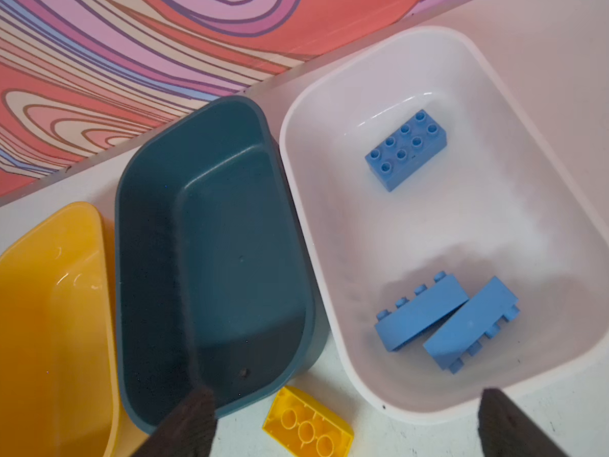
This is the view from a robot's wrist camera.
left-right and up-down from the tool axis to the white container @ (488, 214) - Right 4.6 inches and down 1.3 inches.
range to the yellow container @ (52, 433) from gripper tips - 15.6 inches.
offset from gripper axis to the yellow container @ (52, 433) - Left 10.9 inches and down 9.5 inches.
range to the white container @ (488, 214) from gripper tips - 8.4 inches.
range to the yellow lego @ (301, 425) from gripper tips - 7.0 inches.
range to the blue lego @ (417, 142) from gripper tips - 8.9 inches.
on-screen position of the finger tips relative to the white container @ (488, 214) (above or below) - Below.
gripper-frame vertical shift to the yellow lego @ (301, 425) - Down 5.9 inches.
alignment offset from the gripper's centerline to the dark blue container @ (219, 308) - Left 4.3 inches and down 5.1 inches.
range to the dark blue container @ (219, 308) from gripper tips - 9.9 inches.
